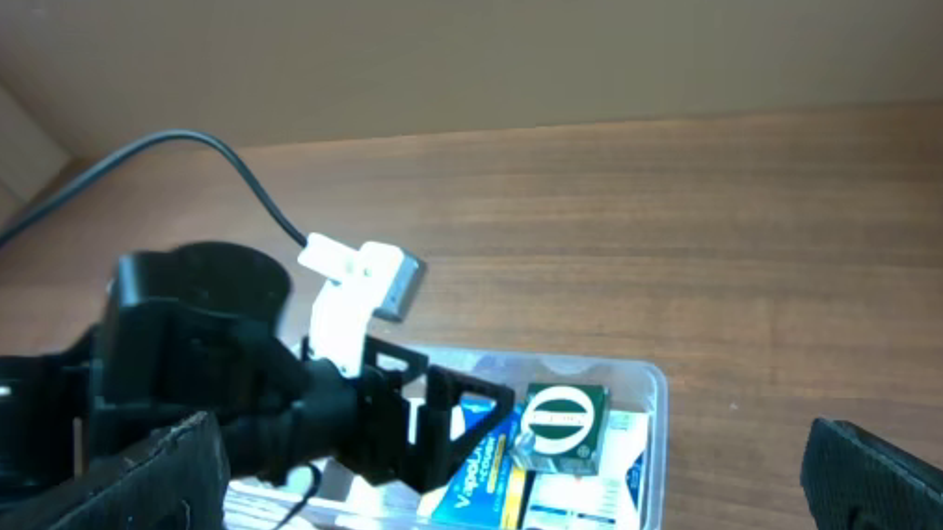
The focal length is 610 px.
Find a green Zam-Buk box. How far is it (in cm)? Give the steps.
Location: (558, 445)
Edge pixels: (556, 471), (564, 384)
Size in the image = sqrt((564 - 556)**2 + (471 - 384)**2) = 87 px
Actual size ~ 6.3 cm
Distance from the camera = focal length * actual size / size in the image = 610 * 6.3 / 87 = 44.2 cm
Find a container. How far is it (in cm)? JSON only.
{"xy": [372, 512], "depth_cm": 46.7}
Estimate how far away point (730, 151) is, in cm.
71.9
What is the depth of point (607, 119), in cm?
80.5
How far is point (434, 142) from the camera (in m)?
0.855
